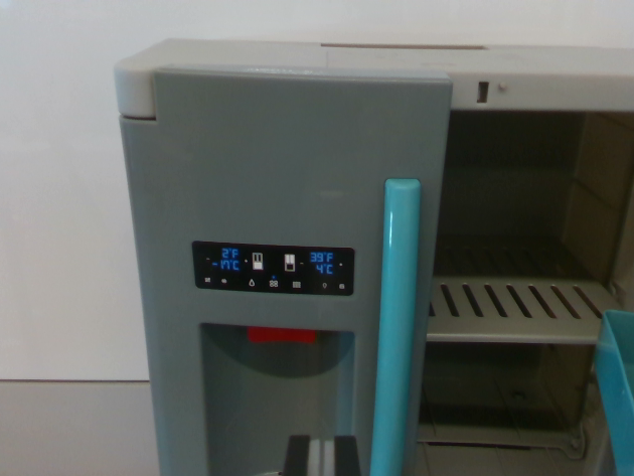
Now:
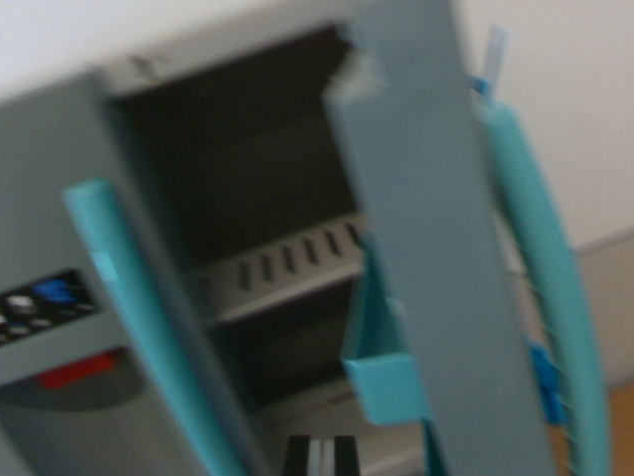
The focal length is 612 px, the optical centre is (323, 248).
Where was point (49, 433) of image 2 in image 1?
[232, 381]
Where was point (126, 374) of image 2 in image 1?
[320, 354]
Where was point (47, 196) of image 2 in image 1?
[366, 179]
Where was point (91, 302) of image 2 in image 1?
[349, 284]
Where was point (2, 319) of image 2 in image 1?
[262, 267]
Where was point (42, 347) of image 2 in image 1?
[283, 306]
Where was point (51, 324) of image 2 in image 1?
[302, 289]
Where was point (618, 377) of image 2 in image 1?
out of view
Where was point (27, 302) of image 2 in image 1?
[294, 262]
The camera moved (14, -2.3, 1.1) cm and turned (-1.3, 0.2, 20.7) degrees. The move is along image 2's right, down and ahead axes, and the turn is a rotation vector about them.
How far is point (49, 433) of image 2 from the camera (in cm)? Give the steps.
Match in image 1: (232, 381)
Lens distortion: small
Corrected for the turn = (232, 381) rotated by (1.3, -0.2, -20.7) degrees = (281, 391)
Shift in x = 281 - 49 = 232 px
Pixels from centre = 281 - 323 = -42 px
Depth = (focal length · move right - pixels from centre · move ahead) / shift = (612 · 14 - (-42) · 1.1) / 232 = (8568 - (-46.2)) / 232 = 8614.2 / 232 = 37.1 cm
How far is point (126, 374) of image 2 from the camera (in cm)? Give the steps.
Match in image 1: (320, 354)
Lens distortion: small
Corrected for the turn = (320, 354) rotated by (1.3, -0.2, -20.7) degrees = (353, 335)
Shift in x = 353 - 126 = 227 px
Pixels from centre = 353 - 323 = 30 px
Depth = (focal length · move right - pixels from centre · move ahead) / shift = (612 · 14 - 30 · 1.1) / 227 = (8568 - 33) / 227 = 8535 / 227 = 37.6 cm
